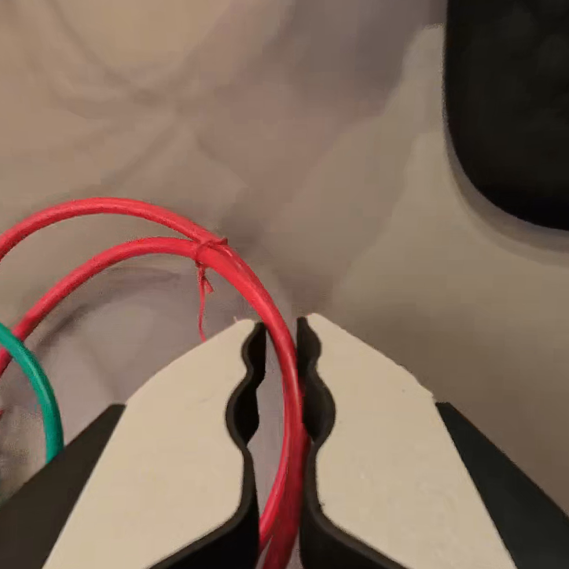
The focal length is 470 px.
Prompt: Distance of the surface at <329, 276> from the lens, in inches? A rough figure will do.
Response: ~7 inches

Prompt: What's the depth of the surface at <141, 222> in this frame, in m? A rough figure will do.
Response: ~0.20 meters

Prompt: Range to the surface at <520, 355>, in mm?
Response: ~149 millimeters

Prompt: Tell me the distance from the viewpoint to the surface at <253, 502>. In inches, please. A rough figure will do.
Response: ~3 inches

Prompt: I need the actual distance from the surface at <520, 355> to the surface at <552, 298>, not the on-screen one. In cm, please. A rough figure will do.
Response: ~2 centimeters

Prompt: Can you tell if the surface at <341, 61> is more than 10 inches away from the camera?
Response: no

